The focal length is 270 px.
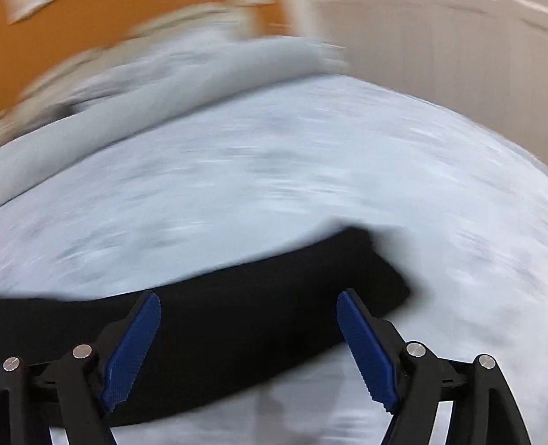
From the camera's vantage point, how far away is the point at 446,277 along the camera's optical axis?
22.8 cm

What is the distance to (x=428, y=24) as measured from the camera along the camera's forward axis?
0.905m

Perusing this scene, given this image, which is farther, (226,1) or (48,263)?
(226,1)

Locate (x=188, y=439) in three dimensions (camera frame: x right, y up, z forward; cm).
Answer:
(-6.3, -17.1, 15.9)

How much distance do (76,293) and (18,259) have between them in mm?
300

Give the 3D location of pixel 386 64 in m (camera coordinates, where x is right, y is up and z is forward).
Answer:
(0.694, 0.937, 1.359)

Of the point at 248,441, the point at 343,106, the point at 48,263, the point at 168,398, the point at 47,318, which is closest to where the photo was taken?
the point at 248,441

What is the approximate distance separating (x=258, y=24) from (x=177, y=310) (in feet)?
6.821

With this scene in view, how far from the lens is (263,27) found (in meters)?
1.683

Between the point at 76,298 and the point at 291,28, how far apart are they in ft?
7.722

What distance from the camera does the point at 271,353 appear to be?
0.209 meters

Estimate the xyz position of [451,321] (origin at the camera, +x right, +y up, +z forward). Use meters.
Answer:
(0.159, -0.086, 0.194)

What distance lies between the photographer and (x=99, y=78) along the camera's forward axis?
107.1 cm

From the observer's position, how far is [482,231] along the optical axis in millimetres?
255

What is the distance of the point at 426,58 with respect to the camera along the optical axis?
1.053m

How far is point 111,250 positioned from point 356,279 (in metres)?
0.337

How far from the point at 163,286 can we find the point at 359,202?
10.02 inches

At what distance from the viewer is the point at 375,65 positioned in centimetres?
145.9

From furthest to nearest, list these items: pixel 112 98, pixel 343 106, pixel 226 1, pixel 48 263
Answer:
pixel 226 1 → pixel 112 98 → pixel 343 106 → pixel 48 263

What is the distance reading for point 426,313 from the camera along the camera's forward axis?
20.8cm

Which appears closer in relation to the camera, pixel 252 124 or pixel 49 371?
pixel 49 371

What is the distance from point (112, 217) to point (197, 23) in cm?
164.3

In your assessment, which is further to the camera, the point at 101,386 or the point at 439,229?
the point at 439,229
